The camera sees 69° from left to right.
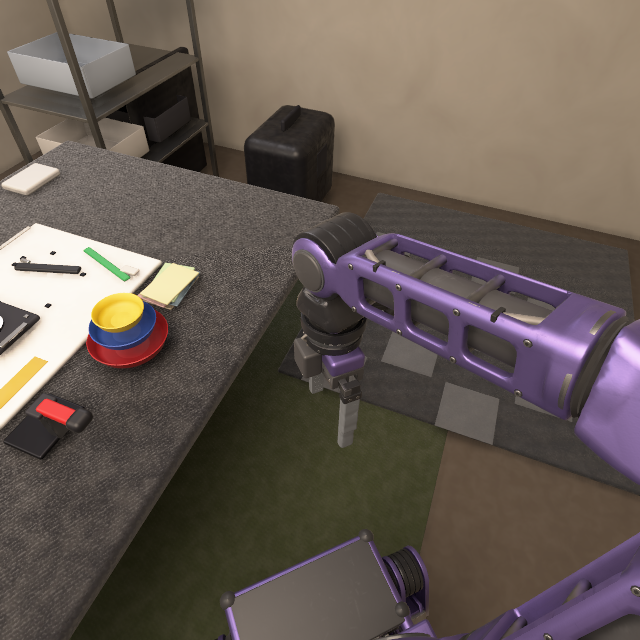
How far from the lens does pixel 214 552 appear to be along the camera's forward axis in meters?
1.49

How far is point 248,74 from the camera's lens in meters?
2.87

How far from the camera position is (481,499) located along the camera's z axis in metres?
1.63

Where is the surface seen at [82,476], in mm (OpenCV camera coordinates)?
(-465, 307, 912)

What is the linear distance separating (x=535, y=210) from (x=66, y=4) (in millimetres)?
3235

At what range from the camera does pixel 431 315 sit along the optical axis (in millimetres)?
343

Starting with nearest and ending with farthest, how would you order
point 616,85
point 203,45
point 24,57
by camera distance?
point 24,57 < point 616,85 < point 203,45

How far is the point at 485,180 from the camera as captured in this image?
277.3 centimetres

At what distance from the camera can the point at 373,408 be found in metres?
1.86

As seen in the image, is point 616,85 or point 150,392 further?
point 616,85

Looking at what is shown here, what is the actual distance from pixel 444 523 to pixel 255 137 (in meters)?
1.94

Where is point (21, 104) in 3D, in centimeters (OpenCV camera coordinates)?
(-130.9, -94.5, 204.1)

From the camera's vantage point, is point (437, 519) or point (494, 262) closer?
point (437, 519)

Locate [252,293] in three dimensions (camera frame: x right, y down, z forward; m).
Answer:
(-0.184, -0.072, 1.272)

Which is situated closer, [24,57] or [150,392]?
[150,392]

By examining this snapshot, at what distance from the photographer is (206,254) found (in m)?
1.38

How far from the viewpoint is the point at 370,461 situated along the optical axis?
1710 millimetres

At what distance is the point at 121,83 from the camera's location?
7.293 ft

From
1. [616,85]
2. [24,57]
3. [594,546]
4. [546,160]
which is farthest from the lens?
[546,160]

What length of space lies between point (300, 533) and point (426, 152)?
7.323ft

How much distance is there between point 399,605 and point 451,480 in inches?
33.01

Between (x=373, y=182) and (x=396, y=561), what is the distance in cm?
247.7

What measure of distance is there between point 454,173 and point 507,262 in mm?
693
